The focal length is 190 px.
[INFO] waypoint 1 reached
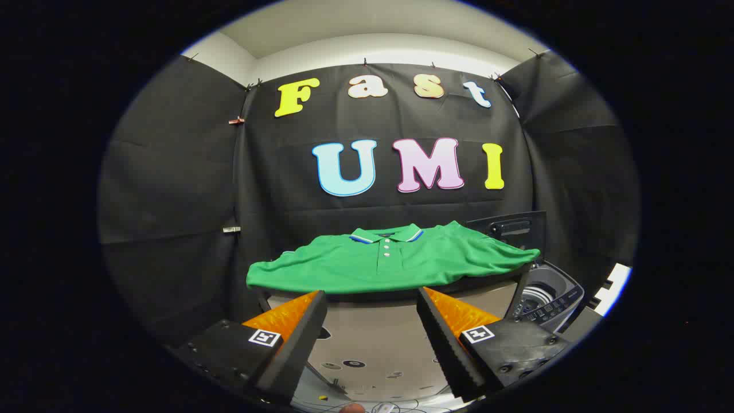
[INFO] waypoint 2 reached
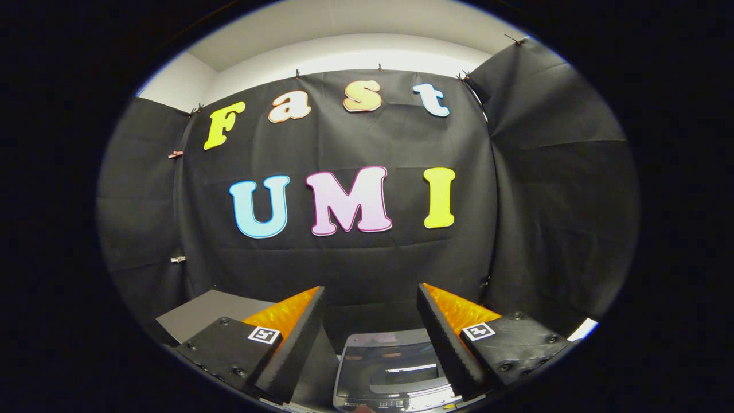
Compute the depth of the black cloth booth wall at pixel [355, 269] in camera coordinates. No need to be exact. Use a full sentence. The camera is separated from the black cloth booth wall at pixel [355, 269] by 80 cm.
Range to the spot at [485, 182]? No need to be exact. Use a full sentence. Along the camera's viewing axis, the spot at [485, 182] is 79 cm out.
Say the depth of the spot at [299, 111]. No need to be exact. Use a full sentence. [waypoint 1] The camera's distance to the spot at [299, 111] comes out to 88 cm.
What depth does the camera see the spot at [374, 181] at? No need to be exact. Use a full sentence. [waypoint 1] The range from the camera to the spot at [374, 181] is 92 cm.
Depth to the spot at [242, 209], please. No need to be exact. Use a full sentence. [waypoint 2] Measured from the camera, the spot at [242, 209] is 76 cm away.
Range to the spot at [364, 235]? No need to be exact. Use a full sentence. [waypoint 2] The camera's distance to the spot at [364, 235] comes out to 80 cm.
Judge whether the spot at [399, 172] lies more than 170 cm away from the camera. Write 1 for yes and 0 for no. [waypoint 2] 0
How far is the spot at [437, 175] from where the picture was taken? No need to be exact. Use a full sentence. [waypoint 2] The distance between the lens and the spot at [437, 175] is 79 cm.
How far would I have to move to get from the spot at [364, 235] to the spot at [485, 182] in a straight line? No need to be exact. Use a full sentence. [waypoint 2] The vector from the spot at [364, 235] to the spot at [485, 182] has a length of 66 cm.
